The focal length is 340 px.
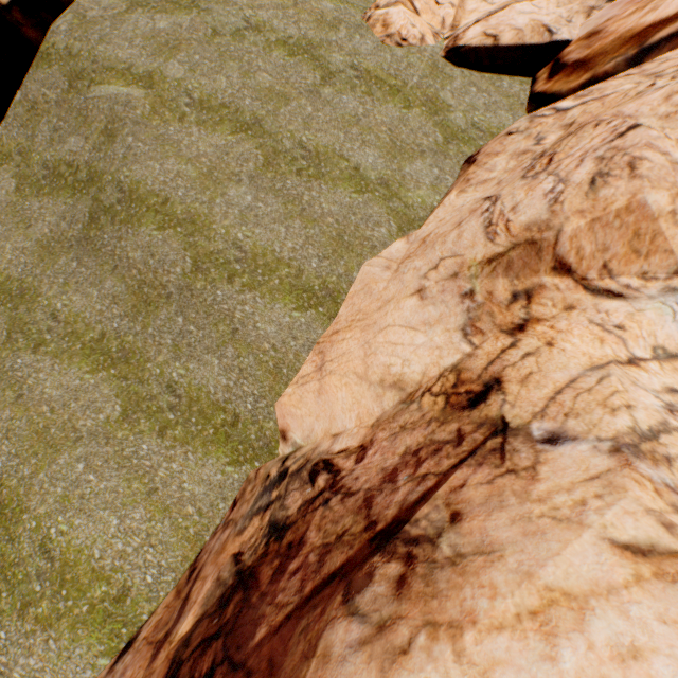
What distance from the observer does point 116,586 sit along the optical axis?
17.3 ft

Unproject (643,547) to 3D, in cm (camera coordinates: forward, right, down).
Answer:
(196, 176, 120)

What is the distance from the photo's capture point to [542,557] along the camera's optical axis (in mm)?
2043

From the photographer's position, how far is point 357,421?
5711mm

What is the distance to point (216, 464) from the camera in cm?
620

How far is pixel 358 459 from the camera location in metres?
4.73

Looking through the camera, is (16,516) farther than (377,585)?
Yes

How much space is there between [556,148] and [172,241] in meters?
7.46

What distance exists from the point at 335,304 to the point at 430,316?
6.91 ft

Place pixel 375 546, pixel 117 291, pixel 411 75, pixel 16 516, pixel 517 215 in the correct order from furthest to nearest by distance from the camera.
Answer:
pixel 411 75 → pixel 117 291 → pixel 16 516 → pixel 517 215 → pixel 375 546

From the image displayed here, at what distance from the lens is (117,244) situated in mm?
7496

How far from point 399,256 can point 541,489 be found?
5.30m

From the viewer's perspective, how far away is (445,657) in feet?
5.53

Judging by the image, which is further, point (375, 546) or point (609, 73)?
point (609, 73)

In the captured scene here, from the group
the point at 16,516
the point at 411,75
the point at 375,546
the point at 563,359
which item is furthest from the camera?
the point at 411,75

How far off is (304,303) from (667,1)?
1002cm

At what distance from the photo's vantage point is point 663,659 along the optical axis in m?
1.52

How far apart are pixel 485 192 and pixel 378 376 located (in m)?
4.18

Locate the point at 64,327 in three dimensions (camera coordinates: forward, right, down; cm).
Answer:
(719, -583, -24)

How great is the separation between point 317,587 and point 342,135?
8.89 metres

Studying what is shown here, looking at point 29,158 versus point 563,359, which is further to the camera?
point 29,158

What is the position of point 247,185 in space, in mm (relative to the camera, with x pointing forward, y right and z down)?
(7734, -2091, -3493)

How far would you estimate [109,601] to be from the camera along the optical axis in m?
5.18
